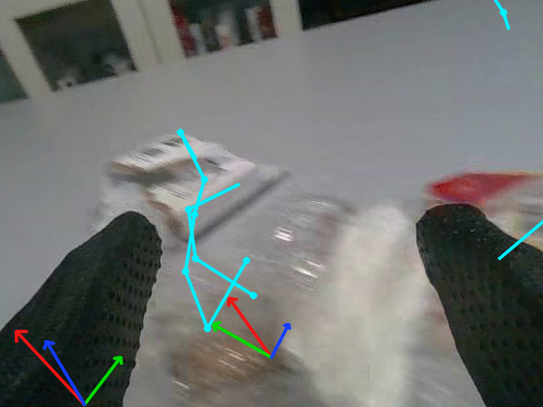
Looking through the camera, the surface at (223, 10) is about 98.0 cm away.
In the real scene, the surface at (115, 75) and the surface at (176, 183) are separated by 93.5 cm, point to point.
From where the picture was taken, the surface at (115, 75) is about 107.6 cm away.
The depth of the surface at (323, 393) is 16.4 cm.
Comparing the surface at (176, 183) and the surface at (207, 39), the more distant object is the surface at (207, 39).
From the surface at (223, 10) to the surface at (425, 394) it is 99.4 cm.
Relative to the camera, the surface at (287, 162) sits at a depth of 31.9 cm.
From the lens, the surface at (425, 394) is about 15.6 cm away.
